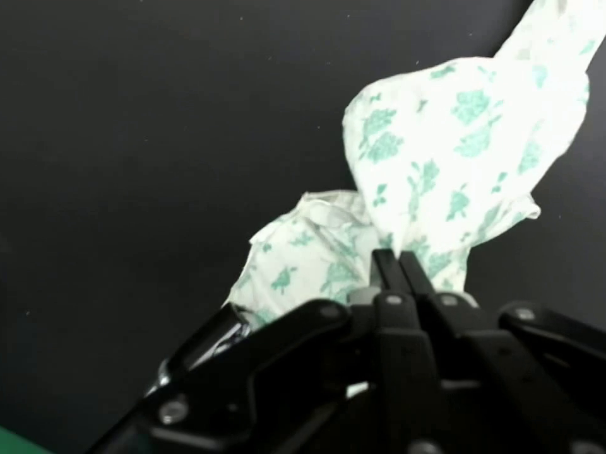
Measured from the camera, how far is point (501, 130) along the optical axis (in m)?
0.172

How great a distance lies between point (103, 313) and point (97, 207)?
88 millimetres

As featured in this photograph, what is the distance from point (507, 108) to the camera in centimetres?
17.2

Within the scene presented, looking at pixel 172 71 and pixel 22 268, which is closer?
pixel 172 71

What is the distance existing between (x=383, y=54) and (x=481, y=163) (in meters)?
0.140

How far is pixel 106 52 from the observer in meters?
0.310

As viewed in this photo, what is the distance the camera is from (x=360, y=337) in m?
0.121

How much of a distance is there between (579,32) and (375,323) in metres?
0.214

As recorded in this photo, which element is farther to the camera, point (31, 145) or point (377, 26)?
point (31, 145)

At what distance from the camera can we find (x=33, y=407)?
1.345ft

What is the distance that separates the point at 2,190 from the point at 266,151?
0.204 meters

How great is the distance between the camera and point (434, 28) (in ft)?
0.903

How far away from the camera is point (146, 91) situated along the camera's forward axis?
313 millimetres

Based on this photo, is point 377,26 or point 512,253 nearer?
point 377,26

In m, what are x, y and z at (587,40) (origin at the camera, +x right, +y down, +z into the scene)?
(0.147, -0.097, 0.237)

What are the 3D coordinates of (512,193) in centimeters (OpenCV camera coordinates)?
(8.0, -1.3, 17.5)

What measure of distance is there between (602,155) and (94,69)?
1.092 ft

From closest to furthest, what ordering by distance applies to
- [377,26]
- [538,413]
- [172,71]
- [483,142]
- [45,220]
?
[538,413]
[483,142]
[377,26]
[172,71]
[45,220]

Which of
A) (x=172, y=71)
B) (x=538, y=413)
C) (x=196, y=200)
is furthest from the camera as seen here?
(x=196, y=200)

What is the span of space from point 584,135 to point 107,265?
0.341m

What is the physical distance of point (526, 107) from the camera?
172mm

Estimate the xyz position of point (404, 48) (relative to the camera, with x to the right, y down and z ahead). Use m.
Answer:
(0.062, -0.108, 0.281)

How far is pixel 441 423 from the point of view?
74 millimetres
